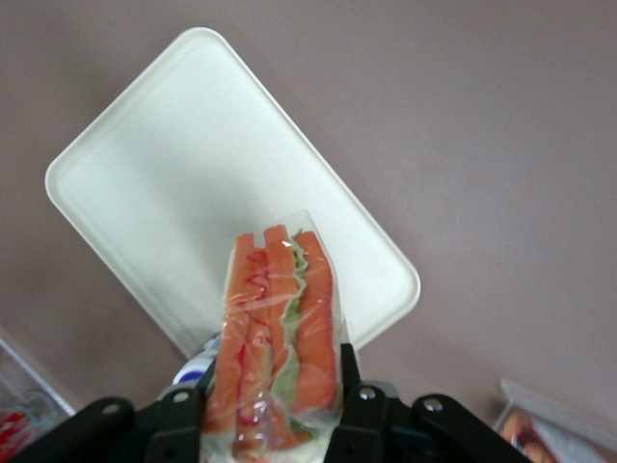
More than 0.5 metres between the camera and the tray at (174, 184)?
No
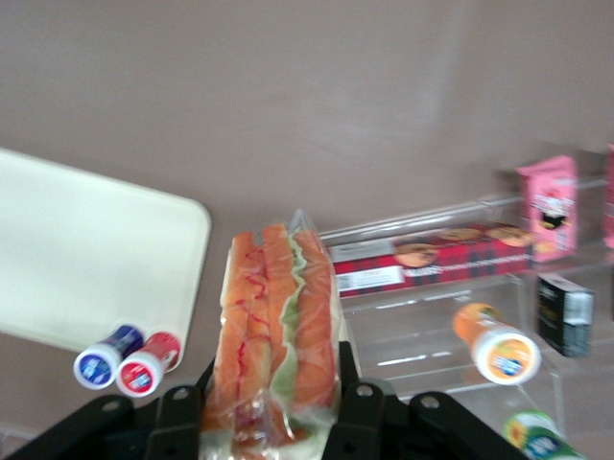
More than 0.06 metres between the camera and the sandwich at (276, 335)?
Yes
